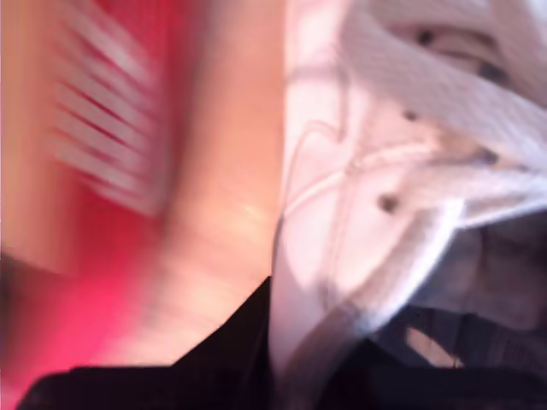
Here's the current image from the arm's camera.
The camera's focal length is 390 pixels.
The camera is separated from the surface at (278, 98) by 21 centimetres.
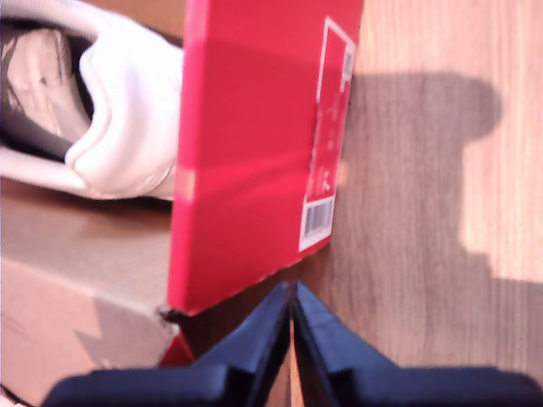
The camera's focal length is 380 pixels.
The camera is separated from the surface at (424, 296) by 18 centimetres.
